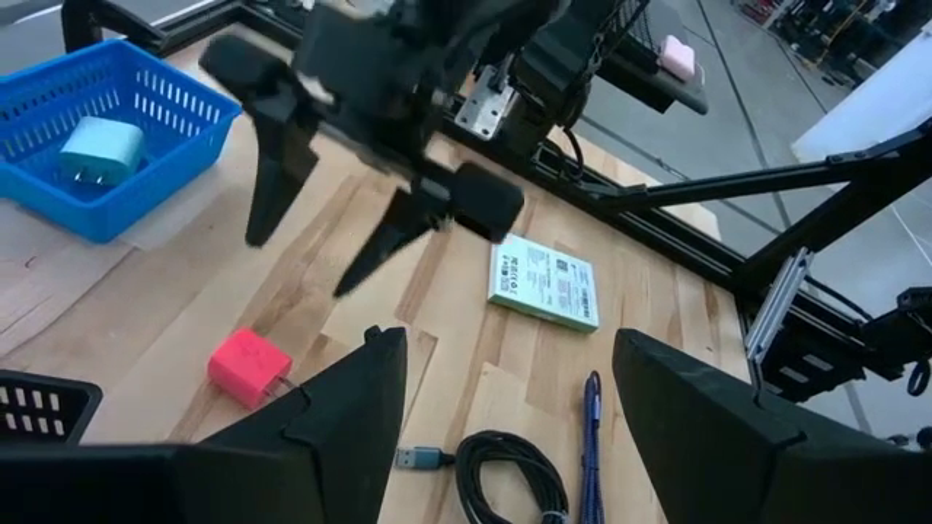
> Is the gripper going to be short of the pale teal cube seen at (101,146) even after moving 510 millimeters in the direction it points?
No.
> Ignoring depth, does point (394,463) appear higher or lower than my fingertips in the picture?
Lower.
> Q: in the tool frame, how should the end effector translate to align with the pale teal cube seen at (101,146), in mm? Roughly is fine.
Left 278 millimeters, up 22 millimeters.
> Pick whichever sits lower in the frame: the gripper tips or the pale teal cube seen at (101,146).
The gripper tips.
